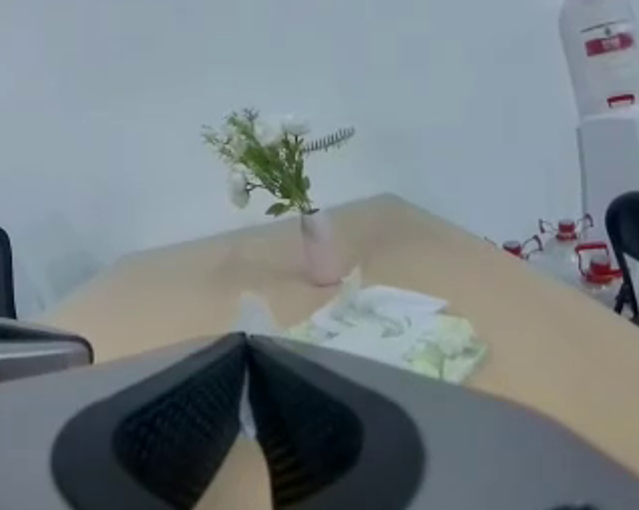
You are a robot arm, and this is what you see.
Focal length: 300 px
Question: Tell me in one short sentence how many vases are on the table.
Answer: There is one vase on the table.

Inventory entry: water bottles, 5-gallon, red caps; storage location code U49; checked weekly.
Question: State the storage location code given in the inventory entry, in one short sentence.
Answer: The storage location code is U49.

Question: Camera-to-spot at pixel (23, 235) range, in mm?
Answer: approximately 925 mm

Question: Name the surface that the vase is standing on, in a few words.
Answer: A light wooden table

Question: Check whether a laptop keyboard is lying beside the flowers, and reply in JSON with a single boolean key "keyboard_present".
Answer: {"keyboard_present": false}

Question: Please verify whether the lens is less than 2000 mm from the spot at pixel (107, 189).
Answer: yes

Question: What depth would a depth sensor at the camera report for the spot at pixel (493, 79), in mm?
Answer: approximately 925 mm

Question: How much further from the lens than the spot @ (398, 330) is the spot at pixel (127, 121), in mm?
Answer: approximately 566 mm

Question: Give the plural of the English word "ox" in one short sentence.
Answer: The plural of "ox" is "oxen".

